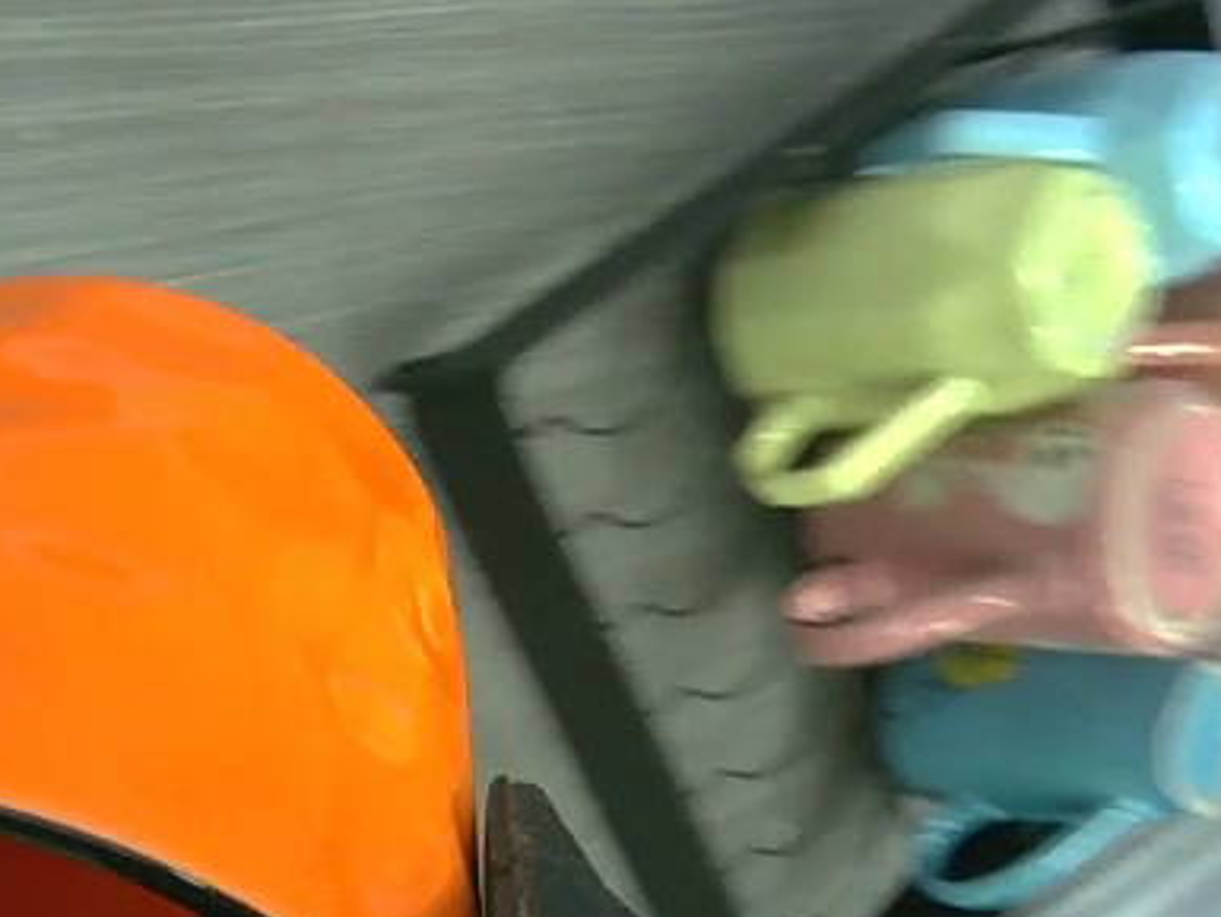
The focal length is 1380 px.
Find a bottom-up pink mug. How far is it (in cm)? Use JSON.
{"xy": [1067, 534], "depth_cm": 40.7}
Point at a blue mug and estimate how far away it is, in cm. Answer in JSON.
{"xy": [1162, 115], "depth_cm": 42.3}
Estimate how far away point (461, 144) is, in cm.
42.8
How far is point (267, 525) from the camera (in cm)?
11.1
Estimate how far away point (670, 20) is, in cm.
47.3
